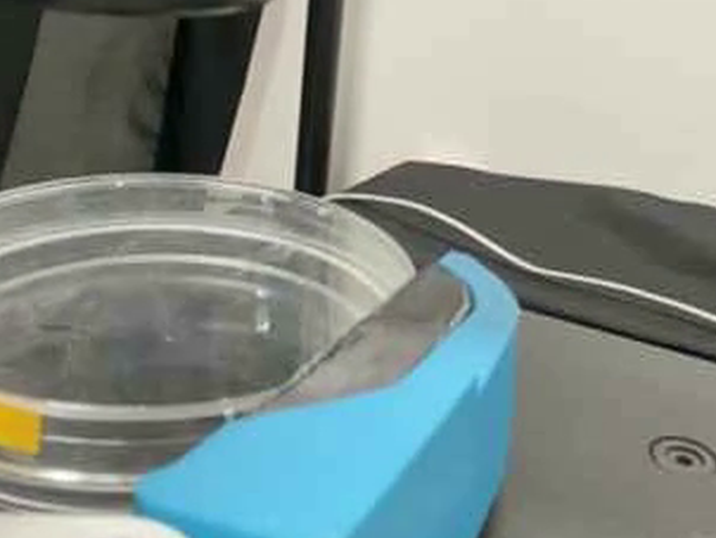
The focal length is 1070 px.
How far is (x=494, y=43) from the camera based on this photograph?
0.83 meters

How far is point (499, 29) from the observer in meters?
0.83

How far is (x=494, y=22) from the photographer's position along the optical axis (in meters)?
0.83

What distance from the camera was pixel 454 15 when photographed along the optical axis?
0.84 meters

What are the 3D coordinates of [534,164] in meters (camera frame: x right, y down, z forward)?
(0.142, -0.084, 0.850)

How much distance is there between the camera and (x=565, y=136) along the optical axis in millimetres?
829

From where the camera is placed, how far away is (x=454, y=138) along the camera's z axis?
87.5 cm

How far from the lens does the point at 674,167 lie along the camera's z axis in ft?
2.62

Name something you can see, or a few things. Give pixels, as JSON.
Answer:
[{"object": "clear petri dish", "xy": [164, 404]}]

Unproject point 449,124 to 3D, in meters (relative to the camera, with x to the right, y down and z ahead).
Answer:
(0.075, -0.119, 0.873)

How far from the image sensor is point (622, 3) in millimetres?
777
